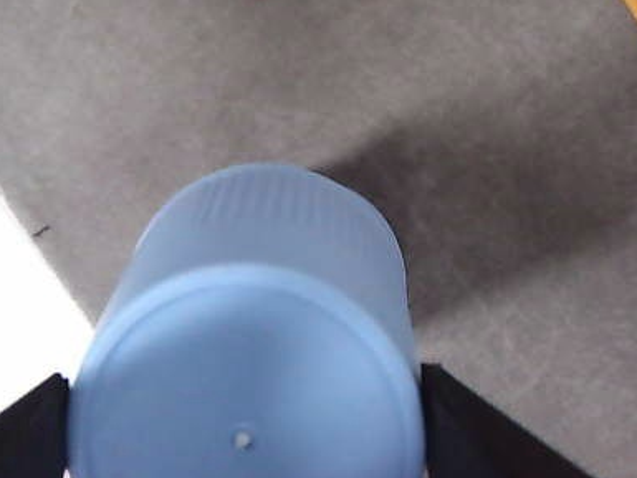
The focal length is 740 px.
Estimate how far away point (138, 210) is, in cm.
33.1
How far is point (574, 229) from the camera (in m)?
0.304
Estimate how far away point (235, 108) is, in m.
0.320
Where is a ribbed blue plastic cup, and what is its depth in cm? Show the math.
Location: (249, 417)
Opposite edges: (73, 388), (417, 388)
Size in the image = 417 − 73 = 344 px
Physical size ≈ 5.6 cm
Depth = focal length × physical size ÷ size in the image = 740 × 5.6 ÷ 344 = 12.0 cm
